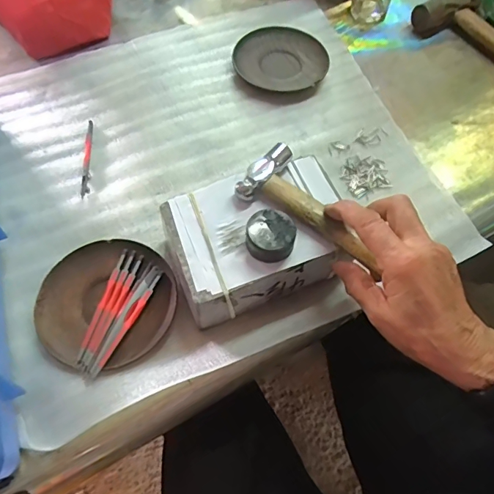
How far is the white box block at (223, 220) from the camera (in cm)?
37.8
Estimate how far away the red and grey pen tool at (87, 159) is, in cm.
45.7
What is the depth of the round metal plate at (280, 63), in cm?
53.6
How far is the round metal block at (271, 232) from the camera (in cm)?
33.7
